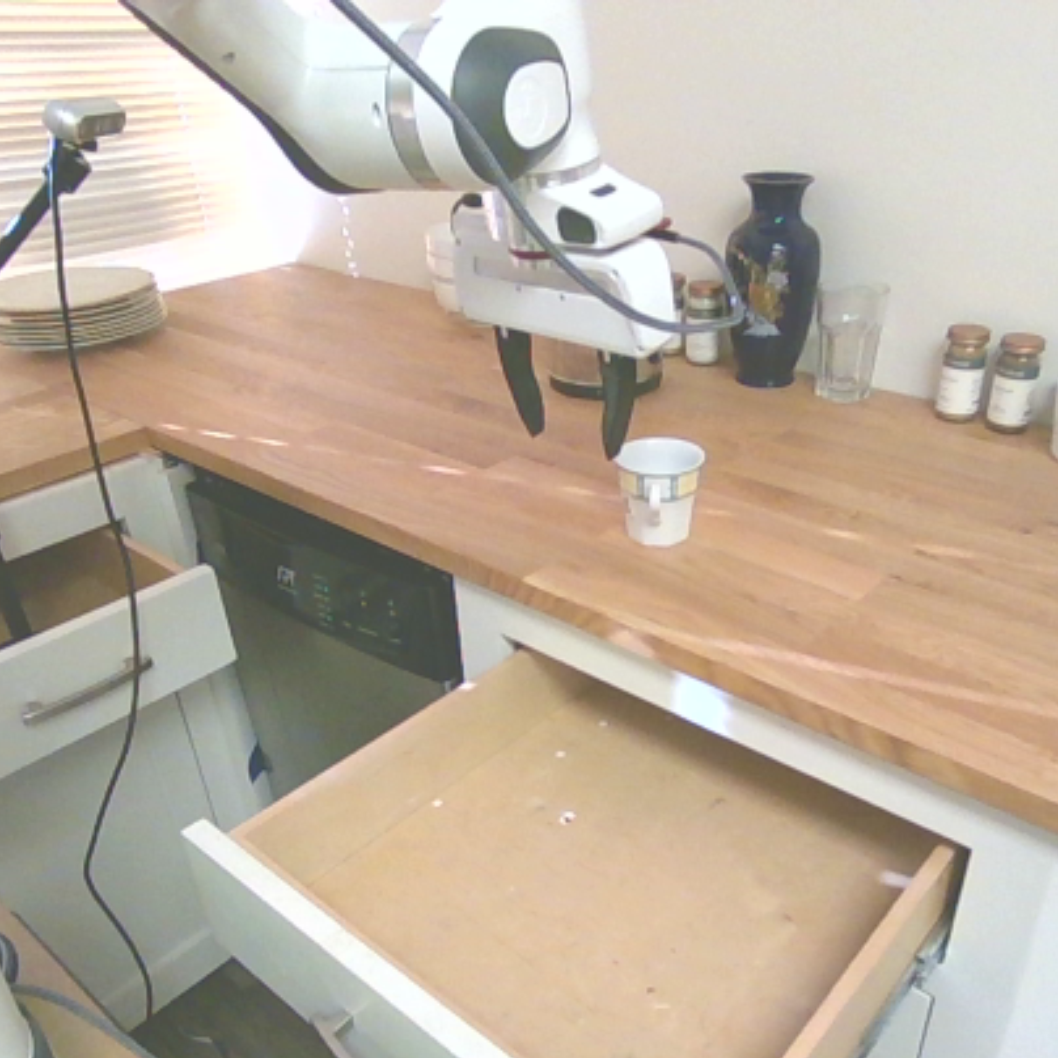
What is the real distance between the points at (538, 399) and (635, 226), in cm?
20.1
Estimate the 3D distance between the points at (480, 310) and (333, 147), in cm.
20.2
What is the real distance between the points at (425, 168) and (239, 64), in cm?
11.3
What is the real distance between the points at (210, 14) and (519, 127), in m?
0.173
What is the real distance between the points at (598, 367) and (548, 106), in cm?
19.7
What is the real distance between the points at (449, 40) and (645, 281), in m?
0.194
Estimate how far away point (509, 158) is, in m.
0.609
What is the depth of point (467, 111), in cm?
58.3
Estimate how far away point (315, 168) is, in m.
0.655
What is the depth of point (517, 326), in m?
0.802
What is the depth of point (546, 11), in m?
0.631
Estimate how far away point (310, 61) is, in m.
0.616
